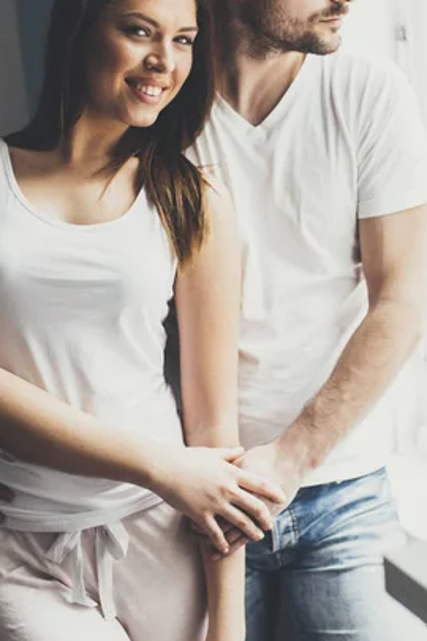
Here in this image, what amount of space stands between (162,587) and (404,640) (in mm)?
350

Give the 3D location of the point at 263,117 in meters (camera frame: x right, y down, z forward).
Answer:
(0.07, -0.30, 1.44)

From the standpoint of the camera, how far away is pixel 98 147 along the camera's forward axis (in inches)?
52.9

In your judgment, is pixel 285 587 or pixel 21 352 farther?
pixel 285 587

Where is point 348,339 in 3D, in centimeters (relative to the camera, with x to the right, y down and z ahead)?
(20, 3, 143)

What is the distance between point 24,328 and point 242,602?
1.52 ft

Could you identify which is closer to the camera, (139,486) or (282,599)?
(139,486)

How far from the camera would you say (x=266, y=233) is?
4.66ft

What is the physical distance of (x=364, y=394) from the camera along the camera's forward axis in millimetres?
1352

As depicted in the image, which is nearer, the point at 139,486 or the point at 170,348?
the point at 139,486

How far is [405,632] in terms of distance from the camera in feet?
4.52

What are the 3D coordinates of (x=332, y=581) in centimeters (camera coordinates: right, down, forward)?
(17, 37, 140)

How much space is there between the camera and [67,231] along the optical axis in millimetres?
1250

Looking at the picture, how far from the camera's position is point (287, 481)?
4.37 feet

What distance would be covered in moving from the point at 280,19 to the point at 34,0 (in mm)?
598

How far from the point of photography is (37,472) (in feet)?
4.09

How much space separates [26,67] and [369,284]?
807 millimetres

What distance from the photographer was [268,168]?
4.64ft

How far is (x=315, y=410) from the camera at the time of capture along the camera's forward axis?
1349mm

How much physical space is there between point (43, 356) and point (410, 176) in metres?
0.56

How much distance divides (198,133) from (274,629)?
2.56 feet
